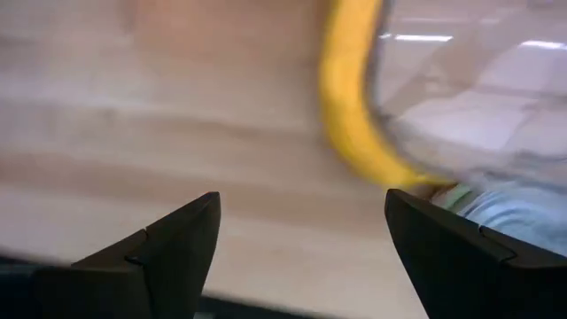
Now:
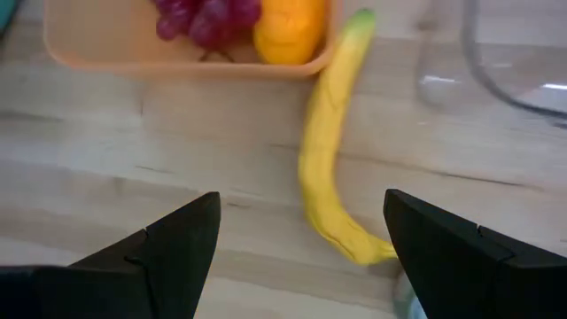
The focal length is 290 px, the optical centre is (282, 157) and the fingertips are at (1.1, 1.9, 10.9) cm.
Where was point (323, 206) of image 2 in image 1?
[350, 122]
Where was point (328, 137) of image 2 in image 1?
[355, 36]
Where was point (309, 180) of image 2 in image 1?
[333, 90]
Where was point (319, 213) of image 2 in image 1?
[344, 131]
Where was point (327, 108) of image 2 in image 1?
[354, 4]
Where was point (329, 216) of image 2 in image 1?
[355, 135]
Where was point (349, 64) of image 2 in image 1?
out of view
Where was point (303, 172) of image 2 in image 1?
[325, 81]
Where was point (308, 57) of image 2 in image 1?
out of view
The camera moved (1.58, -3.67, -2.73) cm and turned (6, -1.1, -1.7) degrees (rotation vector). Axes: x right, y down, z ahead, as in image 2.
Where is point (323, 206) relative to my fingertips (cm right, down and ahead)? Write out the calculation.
Match in image 1: (350, 122)
Lens distortion: small
Without the rotation = (350, 122) rotated by (-6, 1.1, 1.7) degrees = (356, 155)
Parallax in y = 155 − 206 = -51 px
Pixels from centre = 155 − 157 = -2 px
Depth = (focal length × move down − pixels from centre × move ahead) ÷ parallax = (290 × (-3.67) − (-2) × (-2.73)) ÷ (-51) = (-1064.3 − 5.46) ÷ (-51) = -1069.76 ÷ (-51) = 21.0 cm
Right of the camera = (x − centre x) × depth ÷ focal length = (323 − 282) × 21.0 ÷ 290 = 3.0 cm
Down from the camera = (y − centre y) × depth ÷ focal length = (206 − 157) × 21.0 ÷ 290 = 3.5 cm
From the fingertips = (right, down, depth) − fingertips = (3.0, 3.5, 21.0) − (1.1, 1.9, 10.9) = (1.9, 1.6, 10.1) cm
If I closed now, would that point be between the fingertips? no
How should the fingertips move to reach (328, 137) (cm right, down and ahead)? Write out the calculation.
Match in image 1: (355, 36)
Lens distortion: small
Without the rotation = (355, 36) rotated by (-6, 1.1, 1.7) degrees = (361, 72)
Parallax in y = 72 − 137 = -65 px
Pixels from centre = 72 − 157 = -85 px
Depth = (focal length × move down − pixels from centre × move ahead) ÷ parallax = (290 × (-3.67) − (-85) × (-2.73)) ÷ (-65) = (-1064.3 − 232.05) ÷ (-65) = -1296.35 ÷ (-65) = 19.9 cm
Right of the camera = (x − centre x) × depth ÷ focal length = (328 − 282) × 19.9 ÷ 290 = 3.2 cm
Down from the camera = (y − centre y) × depth ÷ focal length = (137 − 157) × 19.9 ÷ 290 = -1.4 cm
From the fingertips = (right, down, depth) − fingertips = (3.2, -1.4, 19.9) − (1.1, 1.9, 10.9) = (2.1, -3.3, 9.0) cm
If I closed now, would that point be between the fingertips? no
